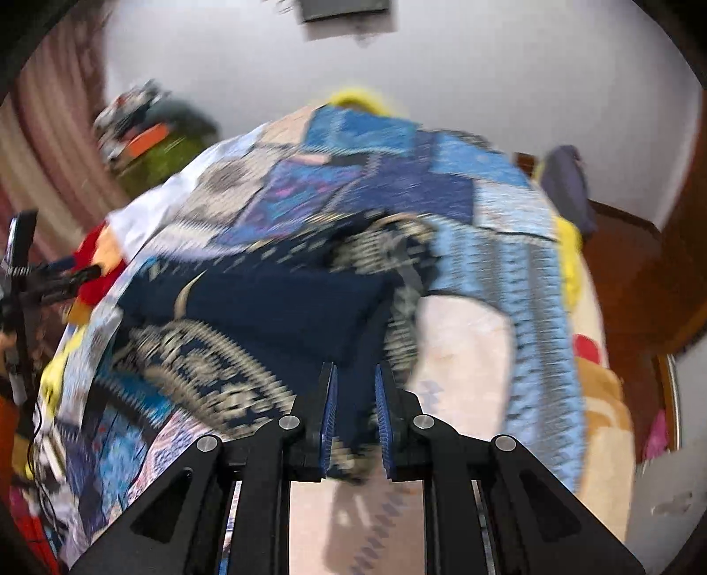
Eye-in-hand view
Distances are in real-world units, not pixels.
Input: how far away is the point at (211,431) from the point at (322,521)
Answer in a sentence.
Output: Measured in 3D, the distance from the point at (322,521) to the point at (211,431) is 5.6 inches.
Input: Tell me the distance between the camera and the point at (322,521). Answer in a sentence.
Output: The point at (322,521) has a depth from the camera of 6.1 inches.
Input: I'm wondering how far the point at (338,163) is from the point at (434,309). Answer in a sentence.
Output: The point at (434,309) and the point at (338,163) sit about 16.5 inches from each other.
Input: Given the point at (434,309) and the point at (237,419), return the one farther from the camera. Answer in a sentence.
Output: Between the point at (434,309) and the point at (237,419), the greater distance from the camera belongs to the point at (434,309).
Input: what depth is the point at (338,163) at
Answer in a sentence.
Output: Along the camera's viewing axis, the point at (338,163) is 20.8 inches out.
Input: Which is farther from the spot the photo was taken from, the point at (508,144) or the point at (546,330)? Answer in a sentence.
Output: Of the point at (508,144) and the point at (546,330), the more distant from the viewpoint is the point at (508,144).
